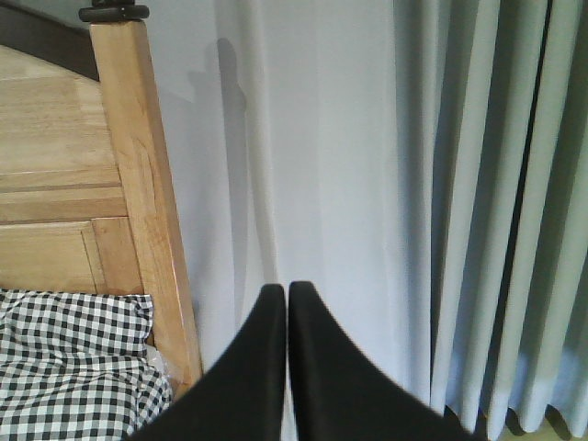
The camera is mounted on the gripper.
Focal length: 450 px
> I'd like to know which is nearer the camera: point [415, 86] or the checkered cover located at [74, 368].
the checkered cover located at [74, 368]
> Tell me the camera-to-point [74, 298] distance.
30.4 inches
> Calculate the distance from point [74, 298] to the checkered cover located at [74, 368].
4.8 inches
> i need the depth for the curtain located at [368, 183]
31.8 inches
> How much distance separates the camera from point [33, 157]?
27.8 inches
